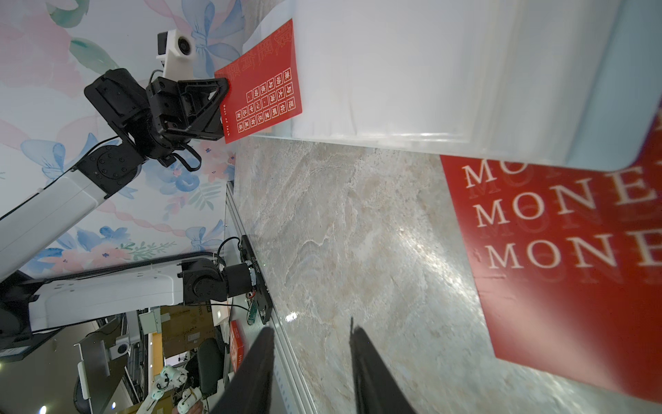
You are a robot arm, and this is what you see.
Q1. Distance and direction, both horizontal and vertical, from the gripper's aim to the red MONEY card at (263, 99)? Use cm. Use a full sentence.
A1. To aim the arm at the red MONEY card at (263, 99), jog it 6.8 centimetres left and 7.1 centimetres up.

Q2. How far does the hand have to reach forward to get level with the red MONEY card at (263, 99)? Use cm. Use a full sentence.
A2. Along the tool axis, the red MONEY card at (263, 99) sits beyond the tool tip by 24.6 centimetres.

